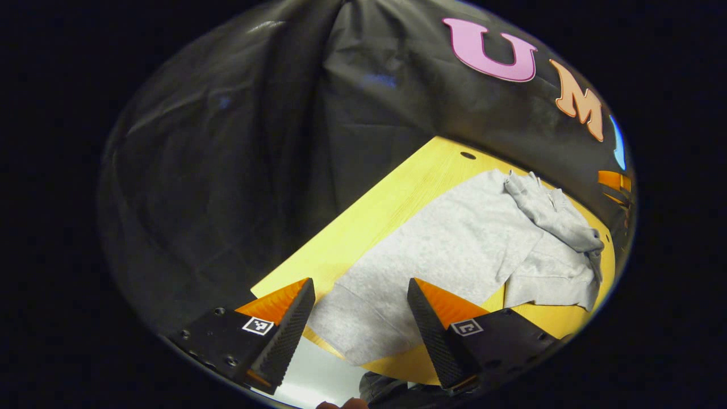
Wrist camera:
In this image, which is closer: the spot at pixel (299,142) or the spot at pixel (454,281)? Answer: The spot at pixel (454,281), it seems.
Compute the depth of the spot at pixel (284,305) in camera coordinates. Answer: 3.7 inches, roughly.
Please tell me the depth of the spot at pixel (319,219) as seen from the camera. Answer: Depth: 31.2 inches.
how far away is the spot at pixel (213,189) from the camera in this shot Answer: Looks like 11.8 inches.
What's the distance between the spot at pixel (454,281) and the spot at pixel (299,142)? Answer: Approximately 22.1 inches.
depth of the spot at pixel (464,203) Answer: Roughly 10.5 inches from the viewpoint.
